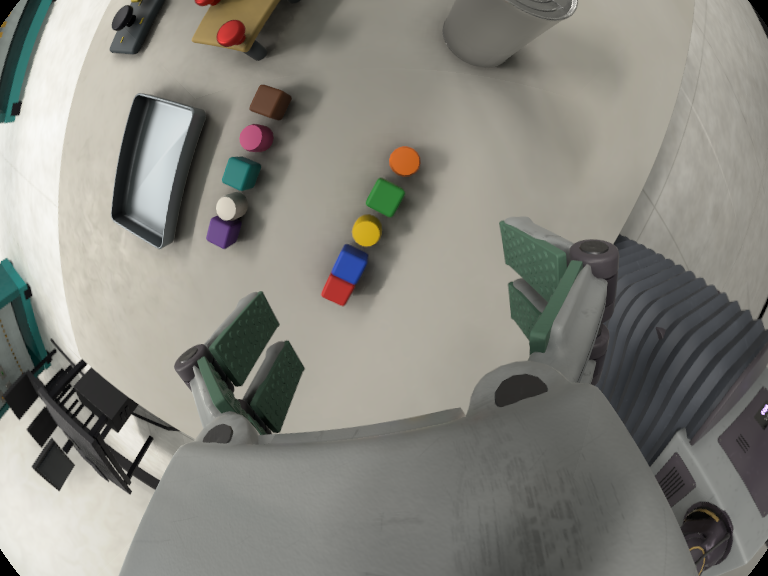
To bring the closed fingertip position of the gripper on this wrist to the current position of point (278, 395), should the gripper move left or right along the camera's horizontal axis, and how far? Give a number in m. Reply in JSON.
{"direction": "left", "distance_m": 0.050}

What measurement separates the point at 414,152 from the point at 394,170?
0.084 ft

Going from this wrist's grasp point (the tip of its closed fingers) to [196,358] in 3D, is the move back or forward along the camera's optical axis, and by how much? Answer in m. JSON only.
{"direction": "back", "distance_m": 0.049}

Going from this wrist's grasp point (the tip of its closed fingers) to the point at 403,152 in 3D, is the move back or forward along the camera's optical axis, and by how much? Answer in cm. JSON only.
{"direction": "forward", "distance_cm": 10.7}

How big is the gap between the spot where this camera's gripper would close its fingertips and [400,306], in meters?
0.21

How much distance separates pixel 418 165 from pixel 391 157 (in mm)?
26

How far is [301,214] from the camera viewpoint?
0.29 metres

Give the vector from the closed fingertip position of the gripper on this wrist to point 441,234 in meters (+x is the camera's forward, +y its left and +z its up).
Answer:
(0.168, -0.060, 0.066)

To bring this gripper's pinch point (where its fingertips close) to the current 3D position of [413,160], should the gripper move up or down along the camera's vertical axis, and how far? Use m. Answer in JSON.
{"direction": "up", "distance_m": 0.125}

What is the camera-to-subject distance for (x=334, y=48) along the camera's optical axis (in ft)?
0.69

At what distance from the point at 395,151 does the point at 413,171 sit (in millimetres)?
25

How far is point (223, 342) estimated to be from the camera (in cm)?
9.1

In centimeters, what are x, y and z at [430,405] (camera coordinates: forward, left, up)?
(41.4, -7.4, -18.7)

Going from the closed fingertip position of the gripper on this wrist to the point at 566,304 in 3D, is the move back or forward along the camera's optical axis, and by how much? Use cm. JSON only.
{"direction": "back", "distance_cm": 7.9}

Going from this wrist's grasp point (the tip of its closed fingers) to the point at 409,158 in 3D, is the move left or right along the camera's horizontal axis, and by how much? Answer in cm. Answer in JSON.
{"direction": "right", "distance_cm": 2.1}

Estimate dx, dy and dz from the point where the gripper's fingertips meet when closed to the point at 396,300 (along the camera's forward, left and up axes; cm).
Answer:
(20.3, -1.2, -0.7)

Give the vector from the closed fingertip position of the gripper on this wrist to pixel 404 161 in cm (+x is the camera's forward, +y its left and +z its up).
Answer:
(11.0, -1.6, 12.4)

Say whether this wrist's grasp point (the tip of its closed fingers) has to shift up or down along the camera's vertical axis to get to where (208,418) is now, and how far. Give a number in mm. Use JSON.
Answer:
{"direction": "down", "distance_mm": 26}

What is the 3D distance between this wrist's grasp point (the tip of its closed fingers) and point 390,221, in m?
0.18

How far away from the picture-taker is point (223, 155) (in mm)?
255
